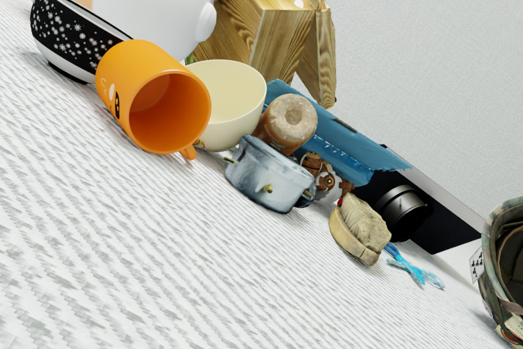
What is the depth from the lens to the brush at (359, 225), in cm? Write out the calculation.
Opposite edges: (333, 208), (383, 248)
True size across the view: about 7.5 cm
Apparent size = sqrt((383 - 333)^2 + (248 - 208)^2) = 64 px
Focal length: about 510 px
Distance = focal length * true size / apparent size = 510 * 7.5 / 64 = 59.8 cm
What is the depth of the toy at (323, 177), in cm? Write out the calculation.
Opposite edges: (299, 159), (343, 196)
True size across the view: about 7.9 cm
Apparent size = sqrt((343 - 299)^2 + (196 - 159)^2) = 57 px
Distance = focal length * true size / apparent size = 510 * 7.9 / 57 = 70.7 cm
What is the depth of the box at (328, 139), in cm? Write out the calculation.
Opposite edges: (270, 80), (406, 169)
True size across the view: about 22.2 cm
Apparent size = sqrt((406 - 270)^2 + (169 - 80)^2) = 163 px
Distance = focal length * true size / apparent size = 510 * 22.2 / 163 = 69.5 cm
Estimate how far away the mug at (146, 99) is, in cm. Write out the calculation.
Opposite edges: (101, 58), (199, 137)
True size across the view: about 11.8 cm
Apparent size = sqrt((199 - 101)^2 + (137 - 58)^2) = 126 px
Distance = focal length * true size / apparent size = 510 * 11.8 / 126 = 47.8 cm
